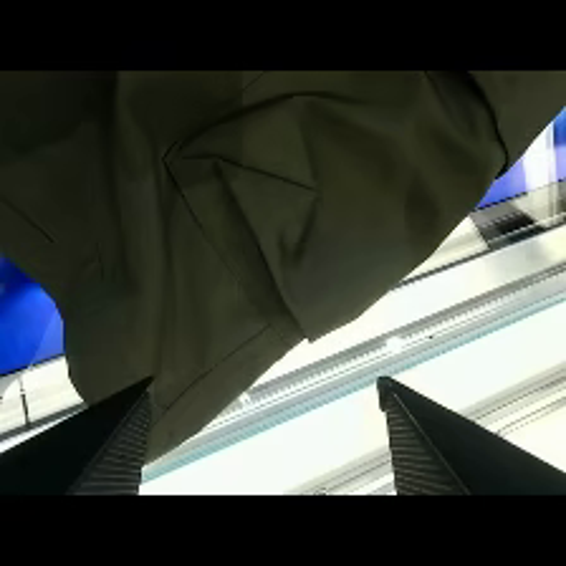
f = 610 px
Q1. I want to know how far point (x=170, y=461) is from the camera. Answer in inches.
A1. 13.3 in

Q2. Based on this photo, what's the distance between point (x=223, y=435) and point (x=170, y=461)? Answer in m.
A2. 0.033 m

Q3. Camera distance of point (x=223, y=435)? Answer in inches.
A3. 13.6 in

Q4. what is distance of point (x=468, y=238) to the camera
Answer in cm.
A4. 37.7 cm

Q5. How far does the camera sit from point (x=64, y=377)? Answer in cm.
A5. 31.3 cm

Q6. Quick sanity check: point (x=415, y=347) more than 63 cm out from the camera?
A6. no

